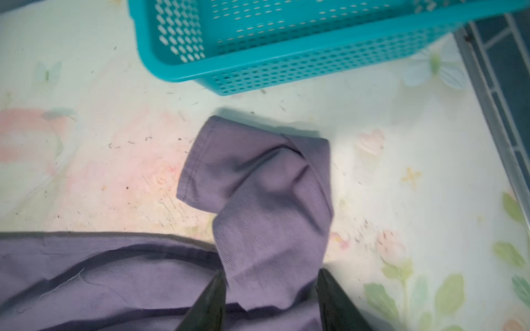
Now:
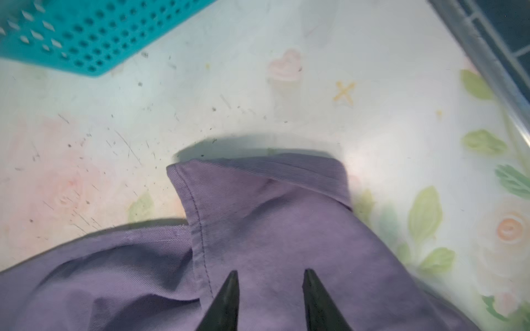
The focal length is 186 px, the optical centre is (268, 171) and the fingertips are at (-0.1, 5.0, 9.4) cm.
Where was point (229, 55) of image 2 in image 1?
[329, 116]
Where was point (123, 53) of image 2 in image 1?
[251, 85]
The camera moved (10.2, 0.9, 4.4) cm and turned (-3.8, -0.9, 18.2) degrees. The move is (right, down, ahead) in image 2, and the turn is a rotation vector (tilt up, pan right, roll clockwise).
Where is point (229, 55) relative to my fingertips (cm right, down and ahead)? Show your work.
Match in image 1: (329, 116)
Lens distortion: small
With the camera's turn undone = (329, 116) rotated by (3.8, 0.9, -18.2) degrees = (311, 85)
Parallax in x = 311 - 229 = 82 px
Pixels from centre = 311 - 268 = 43 px
Depth = (focal length · move right - pixels from centre · move ahead) / parallax = (186 · 10.2 - 43 · 4.4) / 82 = (1897.2 - 189.2) / 82 = 1708 / 82 = 20.8 cm
Right of the camera ≈ -4.4 cm
Down from the camera ≈ -12.2 cm
Offset = (right, down, depth) - fingertips = (-4.4, -12.2, 20.8) - (-0.1, 5.0, 9.4) = (-4.3, -17.2, 11.4) cm
Would the fingertips close on that exact spot? no
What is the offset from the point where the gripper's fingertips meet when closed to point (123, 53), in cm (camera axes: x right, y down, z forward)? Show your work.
Match in image 1: (251, 85)
Lens distortion: small
With the camera's turn undone = (251, 85) rotated by (3.8, 0.9, -18.2) degrees = (225, 80)
Parallax in x = 225 - 123 = 102 px
Pixels from centre = 225 - 268 = -43 px
Depth = (focal length · move right - pixels from centre · move ahead) / parallax = (186 · 10.2 - (-43) · 4.4) / 102 = (1897.2 - (-189.2)) / 102 = 2086.4 / 102 = 20.5 cm
Right of the camera ≈ -16.0 cm
Down from the camera ≈ -12.3 cm
Offset = (right, down, depth) - fingertips = (-16.0, -12.3, 20.5) - (-0.1, 5.0, 9.4) = (-15.9, -17.3, 11.1) cm
Would the fingertips close on that exact spot? no
